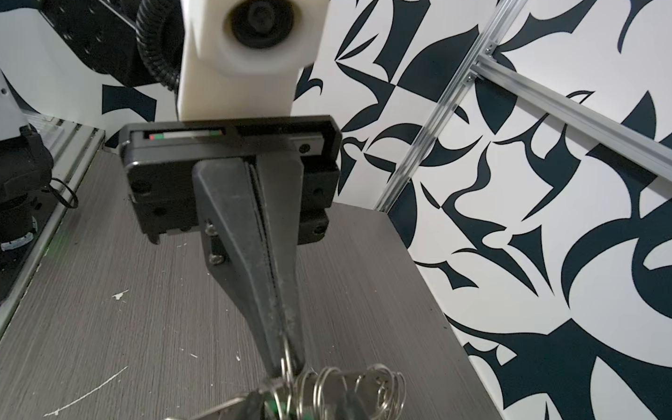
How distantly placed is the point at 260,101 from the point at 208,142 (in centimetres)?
2.9

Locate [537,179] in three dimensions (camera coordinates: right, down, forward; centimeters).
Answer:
(36.3, -4.9, 62.0)

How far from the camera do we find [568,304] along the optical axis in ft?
1.77

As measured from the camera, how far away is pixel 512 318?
23.88 inches

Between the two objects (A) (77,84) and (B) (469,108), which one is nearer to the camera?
(A) (77,84)

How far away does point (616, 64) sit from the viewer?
550 mm

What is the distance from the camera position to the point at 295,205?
0.13 m

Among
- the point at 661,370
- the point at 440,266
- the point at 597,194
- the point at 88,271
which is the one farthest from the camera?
the point at 440,266

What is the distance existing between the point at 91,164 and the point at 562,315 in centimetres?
85.1

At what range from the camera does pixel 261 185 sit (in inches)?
4.97

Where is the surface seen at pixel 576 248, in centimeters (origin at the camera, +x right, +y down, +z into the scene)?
(38.5, 6.1, 54.9)

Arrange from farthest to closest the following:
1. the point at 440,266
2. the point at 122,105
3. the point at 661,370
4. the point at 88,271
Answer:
the point at 440,266, the point at 122,105, the point at 661,370, the point at 88,271

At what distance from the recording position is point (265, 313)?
108 mm

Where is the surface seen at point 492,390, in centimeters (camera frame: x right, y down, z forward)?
(28.8, 31.7, 60.5)

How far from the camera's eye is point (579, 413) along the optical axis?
0.50m

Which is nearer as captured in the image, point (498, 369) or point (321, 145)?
point (321, 145)

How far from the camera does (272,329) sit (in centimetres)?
10.7

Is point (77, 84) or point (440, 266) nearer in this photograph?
point (77, 84)

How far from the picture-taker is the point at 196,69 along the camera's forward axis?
0.12 meters

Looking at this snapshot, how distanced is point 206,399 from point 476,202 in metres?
0.62

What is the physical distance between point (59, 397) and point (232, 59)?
0.39 m

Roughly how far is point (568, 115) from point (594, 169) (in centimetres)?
9.2

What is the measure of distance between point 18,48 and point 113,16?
57.0 cm
